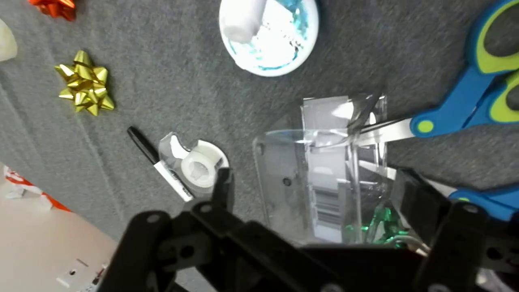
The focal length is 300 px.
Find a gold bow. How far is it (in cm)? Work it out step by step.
Position in the image: (85, 77)
Edges: (77, 52), (89, 111)
Apparent size = sqrt((89 - 77)**2 + (111 - 52)**2) = 60 px
Actual size ~ 6.4 cm
Depth = focal length * actual size / apparent size = 300 * 6.4 / 60 = 32.0 cm
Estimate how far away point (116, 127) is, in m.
0.362
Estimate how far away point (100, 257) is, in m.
1.604
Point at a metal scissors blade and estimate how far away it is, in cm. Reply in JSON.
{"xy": [386, 171], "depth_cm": 25.5}
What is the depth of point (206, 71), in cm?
27.4
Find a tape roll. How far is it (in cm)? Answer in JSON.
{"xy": [200, 164], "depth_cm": 32.0}
